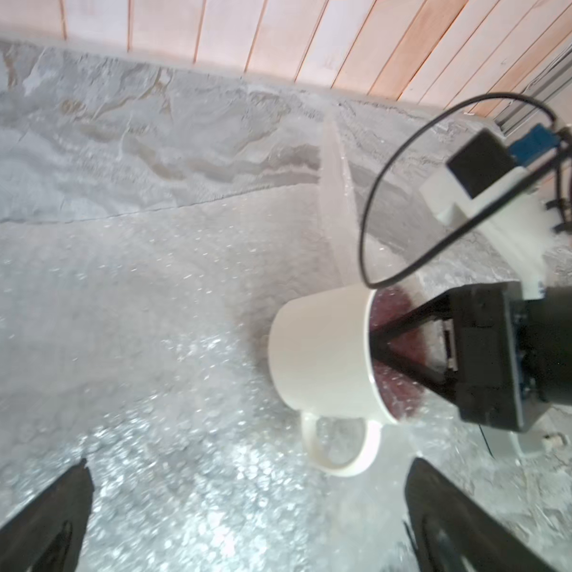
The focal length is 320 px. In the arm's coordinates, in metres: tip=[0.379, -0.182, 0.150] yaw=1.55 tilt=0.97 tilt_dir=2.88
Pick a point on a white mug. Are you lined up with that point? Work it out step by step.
White mug: at (320, 366)
Going straight down, the gripper lands at: (180, 466)
Gap right in the image ≈ 0.070 m
Gap up in the image ≈ 0.050 m
Image right, in the arm's axes = (cos(yaw), sin(yaw)) = (cos(1.55), sin(1.55)) = (0.021, 1.000)
Image up, in the arm's axes = (-sin(yaw), cos(yaw)) = (-1.000, 0.021)
Move = gap right × image right + gap up × image up = 0.070 × (0.021, 1.000) + 0.050 × (-1.000, 0.021) = (-0.049, 0.071) m
New position = tip + move = (0.379, -0.182) + (-0.049, 0.071) = (0.330, -0.111) m
Distance to move = √((-0.049)² + 0.071²) = 0.086 m
Lined up (within 0.02 m)? 0.086 ≥ 0.02, so no
